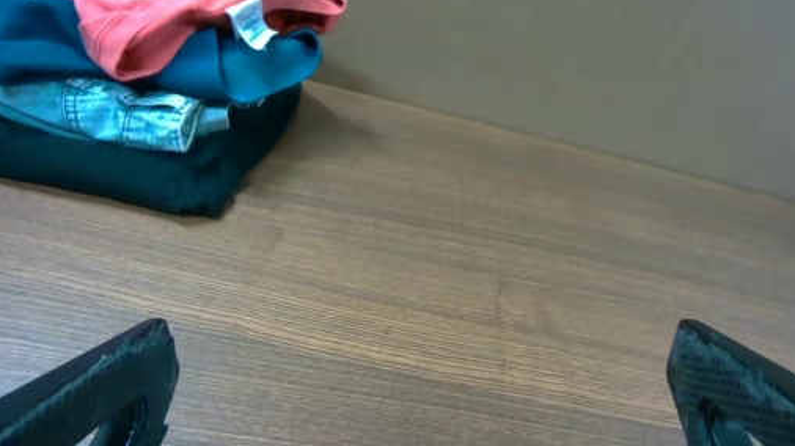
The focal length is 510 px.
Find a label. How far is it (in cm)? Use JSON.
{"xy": [253, 30], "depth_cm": 39.6}
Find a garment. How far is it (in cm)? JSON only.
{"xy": [179, 184], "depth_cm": 35.4}
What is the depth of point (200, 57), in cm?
36.9
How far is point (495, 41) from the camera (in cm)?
58.3
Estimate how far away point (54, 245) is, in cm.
30.9
